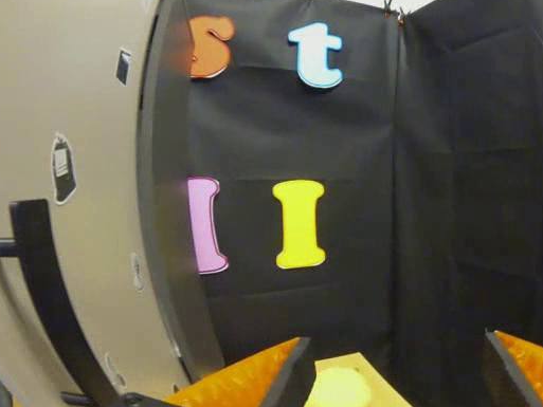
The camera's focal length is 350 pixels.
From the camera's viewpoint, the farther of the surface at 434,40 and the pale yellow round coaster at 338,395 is the surface at 434,40.
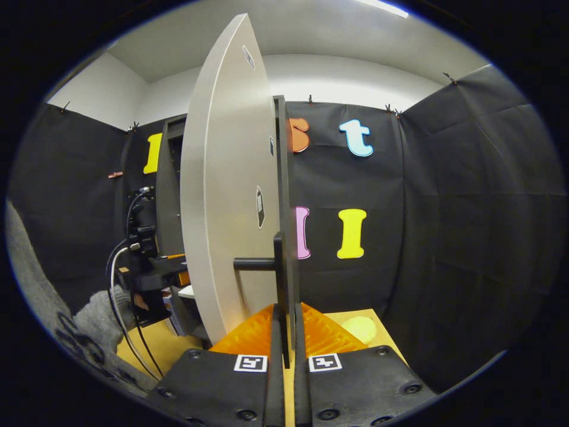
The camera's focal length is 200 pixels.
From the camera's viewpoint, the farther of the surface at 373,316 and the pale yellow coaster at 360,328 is the surface at 373,316.
